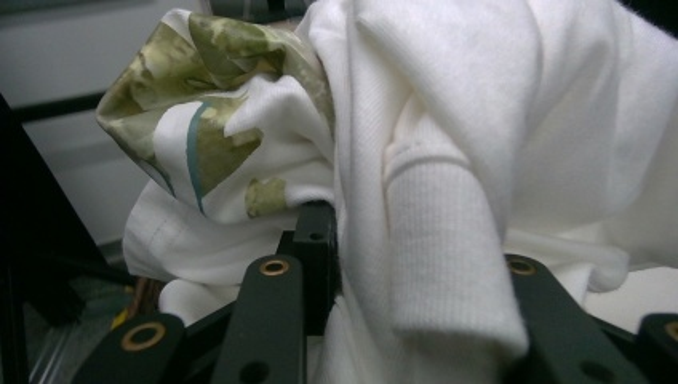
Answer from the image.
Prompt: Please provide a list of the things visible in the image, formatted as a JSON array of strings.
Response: ["white fabric", "ribbed cuff", "fabric with a green print", "black gripper parts", "brass-colored rings"]

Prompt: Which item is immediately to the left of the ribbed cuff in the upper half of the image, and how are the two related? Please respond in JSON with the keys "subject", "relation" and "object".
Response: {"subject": "green-and-white patterned fabric", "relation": "next to", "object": "white ribbed cuff"}

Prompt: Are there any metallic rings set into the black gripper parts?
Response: Yes, there are.

Prompt: Is the point at x=379, y=149 further away from the camera than the point at x=178, y=344?
Response: yes

Prompt: How much greater is the camera distance to the point at x=152, y=63 than to the white fabric @ x=446, y=192? No need to be exact.
Response: approximately 3 centimetres

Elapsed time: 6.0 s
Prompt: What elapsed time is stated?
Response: The stated elapsed time is 6.0 seconds.

